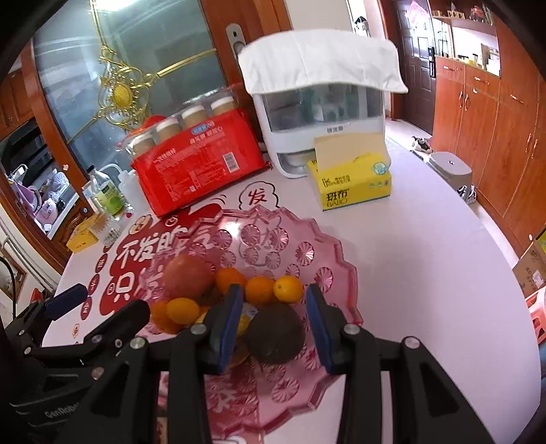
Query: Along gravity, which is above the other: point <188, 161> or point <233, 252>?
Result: point <188, 161>
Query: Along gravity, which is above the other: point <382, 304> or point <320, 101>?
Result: point <320, 101>
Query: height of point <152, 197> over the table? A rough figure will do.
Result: 65 millimeters
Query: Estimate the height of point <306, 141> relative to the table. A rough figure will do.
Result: 90 millimeters
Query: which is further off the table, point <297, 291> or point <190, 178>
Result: point <190, 178>
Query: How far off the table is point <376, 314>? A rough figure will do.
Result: 0 millimeters
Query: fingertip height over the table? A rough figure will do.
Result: 129 millimeters
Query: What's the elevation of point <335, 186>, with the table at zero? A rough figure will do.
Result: 47 millimeters
